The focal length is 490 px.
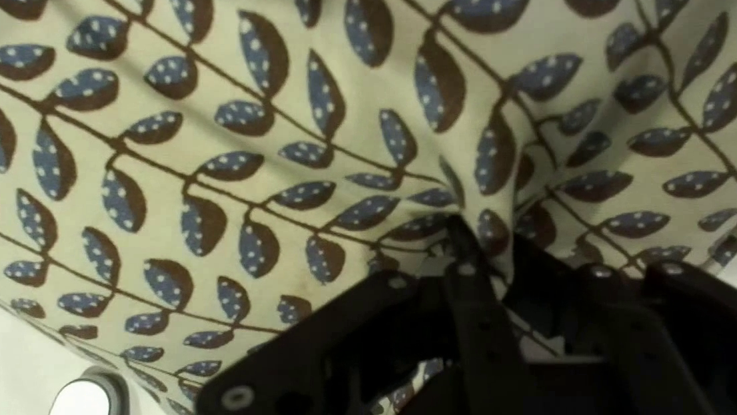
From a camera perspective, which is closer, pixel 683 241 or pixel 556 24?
pixel 556 24

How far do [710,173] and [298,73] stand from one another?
11.6 cm

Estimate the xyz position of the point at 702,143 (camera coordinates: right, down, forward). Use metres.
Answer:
(0.091, -0.017, 0.129)

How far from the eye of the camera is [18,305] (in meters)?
0.165

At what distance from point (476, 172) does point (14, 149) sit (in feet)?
0.399

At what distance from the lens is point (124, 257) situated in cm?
14.4

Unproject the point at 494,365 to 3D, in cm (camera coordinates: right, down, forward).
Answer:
(2.2, 2.8, 8.5)

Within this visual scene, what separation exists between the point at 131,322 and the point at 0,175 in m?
0.056

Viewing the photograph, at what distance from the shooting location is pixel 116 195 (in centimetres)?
13.5

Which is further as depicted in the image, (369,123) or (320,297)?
(320,297)

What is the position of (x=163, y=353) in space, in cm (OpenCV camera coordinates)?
(-6.8, 4.9, 16.7)

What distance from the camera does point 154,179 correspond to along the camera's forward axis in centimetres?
13.3

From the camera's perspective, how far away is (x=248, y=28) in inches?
4.46

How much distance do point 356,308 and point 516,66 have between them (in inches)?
2.60

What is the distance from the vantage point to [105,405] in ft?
1.005

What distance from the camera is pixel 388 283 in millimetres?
120

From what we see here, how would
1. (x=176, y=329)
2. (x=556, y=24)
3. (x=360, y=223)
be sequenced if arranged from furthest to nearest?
(x=176, y=329) → (x=360, y=223) → (x=556, y=24)

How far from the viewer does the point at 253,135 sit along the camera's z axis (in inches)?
4.97

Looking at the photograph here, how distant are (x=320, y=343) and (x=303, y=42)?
0.220 feet

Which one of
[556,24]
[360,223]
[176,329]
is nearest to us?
[556,24]

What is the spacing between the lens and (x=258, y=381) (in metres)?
0.090

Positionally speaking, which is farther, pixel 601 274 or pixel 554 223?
pixel 554 223

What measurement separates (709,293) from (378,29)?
9.7 cm
